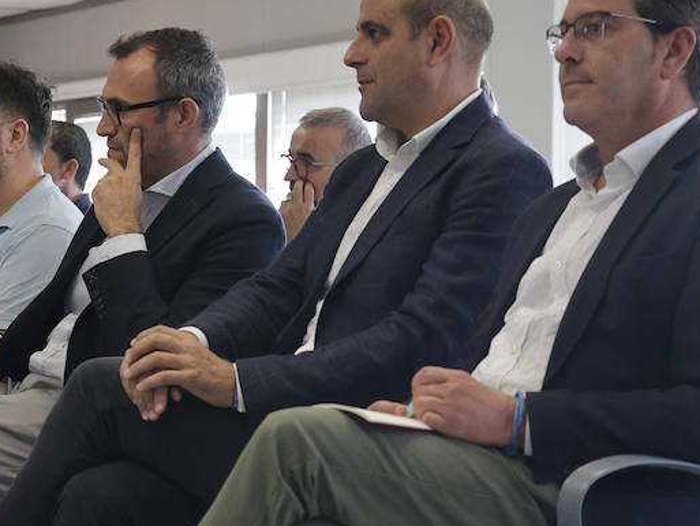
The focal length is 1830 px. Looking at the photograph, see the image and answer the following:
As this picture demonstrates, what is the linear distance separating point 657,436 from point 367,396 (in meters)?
0.55

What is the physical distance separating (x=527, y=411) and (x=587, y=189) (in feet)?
1.47

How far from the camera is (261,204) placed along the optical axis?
3.06 meters

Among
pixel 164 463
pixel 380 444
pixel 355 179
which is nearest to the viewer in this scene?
pixel 380 444

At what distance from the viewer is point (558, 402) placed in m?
2.18

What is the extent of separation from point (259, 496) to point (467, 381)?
0.29 meters

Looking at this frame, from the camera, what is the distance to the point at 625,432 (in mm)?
2188

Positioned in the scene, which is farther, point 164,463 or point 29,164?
point 29,164

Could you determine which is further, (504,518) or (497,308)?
(497,308)

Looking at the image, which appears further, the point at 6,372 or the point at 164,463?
the point at 6,372

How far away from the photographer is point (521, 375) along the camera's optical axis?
2.41 metres

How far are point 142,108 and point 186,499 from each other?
82 cm

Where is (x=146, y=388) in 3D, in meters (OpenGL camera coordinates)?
(-0.28, -0.17, -2.47)

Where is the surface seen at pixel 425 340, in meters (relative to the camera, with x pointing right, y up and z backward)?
(0.11, -0.11, -2.63)

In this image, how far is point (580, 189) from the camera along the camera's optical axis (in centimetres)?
255

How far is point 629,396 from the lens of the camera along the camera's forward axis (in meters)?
2.21

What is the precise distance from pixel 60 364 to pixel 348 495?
45.9 inches

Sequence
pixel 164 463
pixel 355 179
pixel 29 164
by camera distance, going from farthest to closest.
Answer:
pixel 29 164 > pixel 355 179 > pixel 164 463

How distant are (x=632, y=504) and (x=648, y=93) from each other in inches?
22.1

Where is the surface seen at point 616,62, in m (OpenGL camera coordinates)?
(0.34, 0.26, -2.42)

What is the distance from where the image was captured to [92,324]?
9.94 feet

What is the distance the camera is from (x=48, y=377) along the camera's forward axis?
3150 millimetres

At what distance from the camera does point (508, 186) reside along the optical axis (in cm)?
269
